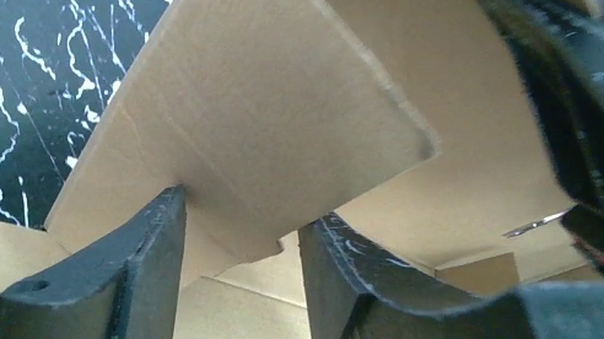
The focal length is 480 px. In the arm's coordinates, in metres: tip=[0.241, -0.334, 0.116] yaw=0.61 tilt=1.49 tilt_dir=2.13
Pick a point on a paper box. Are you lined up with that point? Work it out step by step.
Paper box: pixel (273, 90)
Where the gripper would land if lowered straight down: (123, 292)
Offset right in the image ≈ -0.024 m, ignoring height (the point only appears right of the landing spot because of the viewpoint)
Offset up in the image ≈ -0.003 m
Image right, in the arm's axes = (cos(yaw), sin(yaw)) = (cos(0.61), sin(0.61)) = (0.820, 0.573)
Image up, in the arm's axes = (-sin(yaw), cos(yaw)) = (-0.573, 0.820)
Move = offset right * image right + offset up * image up = -0.024 * (0.820, 0.573) + (-0.003) * (-0.573, 0.820) = (-0.018, -0.016) m
Target = tip + move = (0.241, -0.334) + (-0.018, -0.016) = (0.223, -0.350) m
Length of the move = sqrt((-0.018)^2 + (-0.016)^2) = 0.024 m
Lined up (within 0.02 m)? 0.024 >= 0.02, so no
